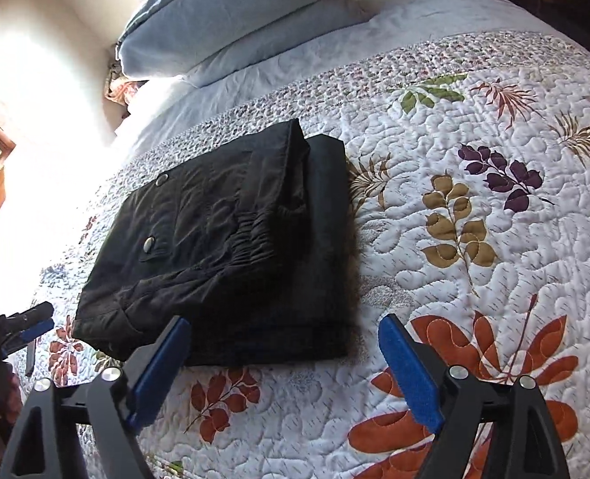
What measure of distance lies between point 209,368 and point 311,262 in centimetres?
14.4

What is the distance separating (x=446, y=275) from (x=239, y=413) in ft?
0.624

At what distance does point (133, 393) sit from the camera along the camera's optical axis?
0.063 meters

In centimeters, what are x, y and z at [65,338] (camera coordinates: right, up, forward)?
(-43.9, -19.0, 35.4)

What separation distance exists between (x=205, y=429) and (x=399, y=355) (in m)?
0.191

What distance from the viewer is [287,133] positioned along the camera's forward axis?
225mm

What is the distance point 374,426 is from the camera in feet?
0.457

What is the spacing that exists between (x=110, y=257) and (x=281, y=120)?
335 mm

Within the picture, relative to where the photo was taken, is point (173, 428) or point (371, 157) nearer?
point (173, 428)

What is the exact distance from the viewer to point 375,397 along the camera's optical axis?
0.492 feet

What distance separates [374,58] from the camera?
401 mm

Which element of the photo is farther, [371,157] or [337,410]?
[371,157]

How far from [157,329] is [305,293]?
4.74 inches

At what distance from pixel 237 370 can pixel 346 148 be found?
0.261m

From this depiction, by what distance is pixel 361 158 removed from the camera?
0.913 feet

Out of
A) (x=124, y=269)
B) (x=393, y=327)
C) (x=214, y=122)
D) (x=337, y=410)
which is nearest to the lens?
(x=393, y=327)

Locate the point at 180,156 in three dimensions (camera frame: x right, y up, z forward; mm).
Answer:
(-250, 184, 537)

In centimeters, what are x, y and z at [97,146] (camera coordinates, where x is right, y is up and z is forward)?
(-132.2, 63.8, 139.5)

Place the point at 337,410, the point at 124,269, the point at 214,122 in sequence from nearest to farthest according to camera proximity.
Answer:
1. the point at 337,410
2. the point at 124,269
3. the point at 214,122

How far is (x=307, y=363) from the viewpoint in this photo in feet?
0.609

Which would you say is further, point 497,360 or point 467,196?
point 467,196

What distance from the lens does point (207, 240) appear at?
209mm

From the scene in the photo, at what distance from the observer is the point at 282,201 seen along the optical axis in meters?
0.185
